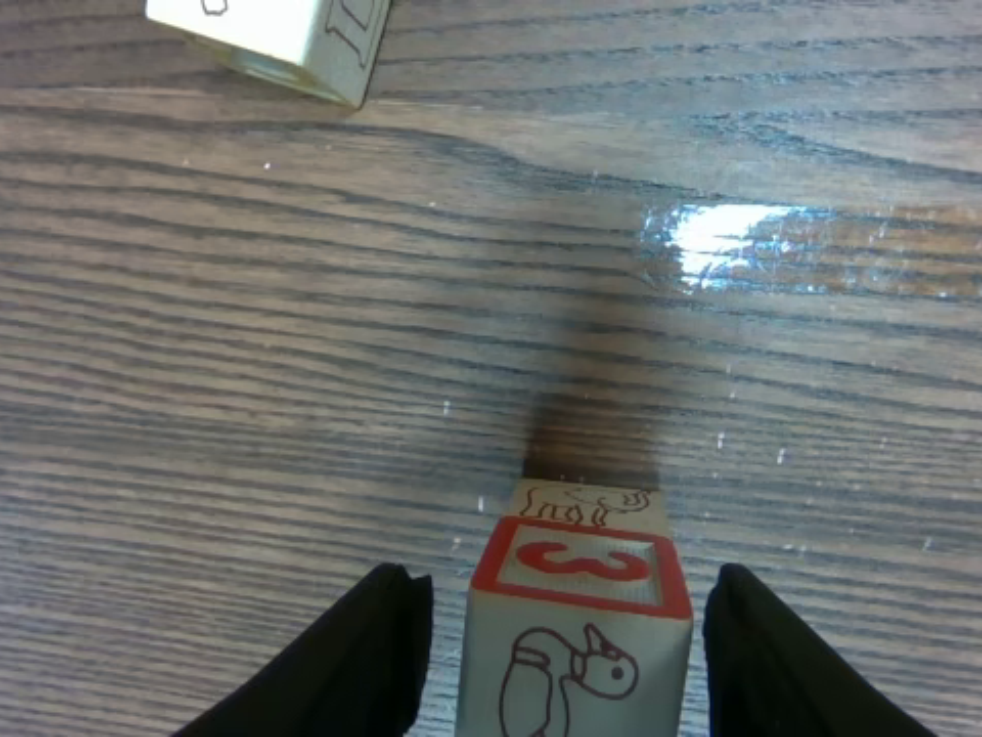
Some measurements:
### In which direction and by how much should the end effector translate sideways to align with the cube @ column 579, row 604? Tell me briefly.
About 0.6 centimeters to the right.

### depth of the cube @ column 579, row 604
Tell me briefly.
It's about 8.5 centimeters away.

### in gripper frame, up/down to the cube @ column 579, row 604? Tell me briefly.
Approximately 0.7 centimeters up.

